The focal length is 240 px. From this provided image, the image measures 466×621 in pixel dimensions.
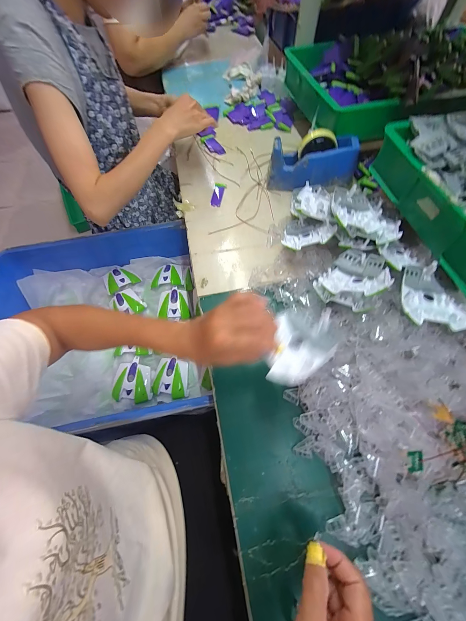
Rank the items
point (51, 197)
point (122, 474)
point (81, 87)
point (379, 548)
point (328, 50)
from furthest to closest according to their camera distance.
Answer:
point (51, 197)
point (328, 50)
point (81, 87)
point (122, 474)
point (379, 548)

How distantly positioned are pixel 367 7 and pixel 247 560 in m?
1.323

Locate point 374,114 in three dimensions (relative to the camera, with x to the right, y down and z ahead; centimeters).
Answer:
(31.3, -43.2, 52.1)

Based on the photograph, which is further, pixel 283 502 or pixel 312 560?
pixel 283 502

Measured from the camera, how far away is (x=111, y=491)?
12.78 inches

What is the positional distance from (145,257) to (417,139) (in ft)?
2.184

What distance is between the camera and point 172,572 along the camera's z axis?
13.80 inches

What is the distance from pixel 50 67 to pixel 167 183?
418 mm

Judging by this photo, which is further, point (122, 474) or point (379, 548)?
point (122, 474)

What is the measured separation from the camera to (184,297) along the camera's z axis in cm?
68.3

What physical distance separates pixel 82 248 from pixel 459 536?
0.895 meters

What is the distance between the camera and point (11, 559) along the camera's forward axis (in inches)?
7.03

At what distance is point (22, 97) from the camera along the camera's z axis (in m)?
0.427

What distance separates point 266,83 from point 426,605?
1223 millimetres

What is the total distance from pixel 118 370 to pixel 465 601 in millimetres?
651

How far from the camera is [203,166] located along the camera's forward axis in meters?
0.639

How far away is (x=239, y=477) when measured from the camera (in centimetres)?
33.3

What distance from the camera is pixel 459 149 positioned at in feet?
1.182

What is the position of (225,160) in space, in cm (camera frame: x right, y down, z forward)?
(-2.2, -41.9, 66.1)

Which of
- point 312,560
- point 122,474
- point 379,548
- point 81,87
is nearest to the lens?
point 312,560

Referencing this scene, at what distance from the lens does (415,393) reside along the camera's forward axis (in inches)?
12.56

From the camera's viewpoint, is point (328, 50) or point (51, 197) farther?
point (51, 197)

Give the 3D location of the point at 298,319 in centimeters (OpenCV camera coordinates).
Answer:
(9.0, 1.2, 32.7)
